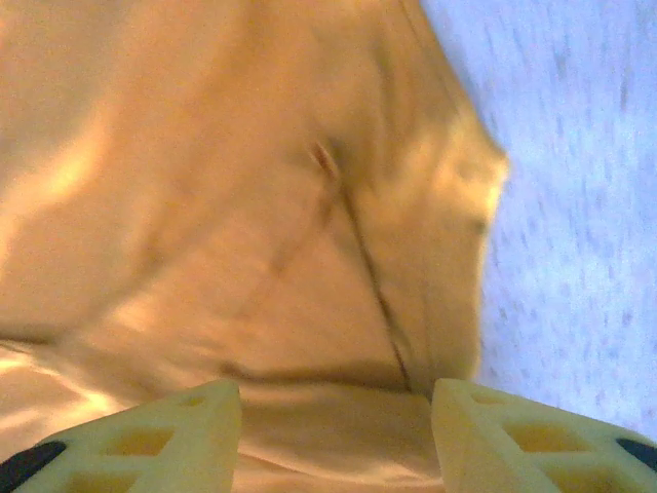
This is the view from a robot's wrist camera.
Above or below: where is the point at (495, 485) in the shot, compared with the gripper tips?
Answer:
below
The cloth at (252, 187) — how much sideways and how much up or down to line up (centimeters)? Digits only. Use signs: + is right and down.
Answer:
-3.6, -1.9
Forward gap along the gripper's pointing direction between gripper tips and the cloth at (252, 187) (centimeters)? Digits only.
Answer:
10.1
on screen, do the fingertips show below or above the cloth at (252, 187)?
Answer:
below
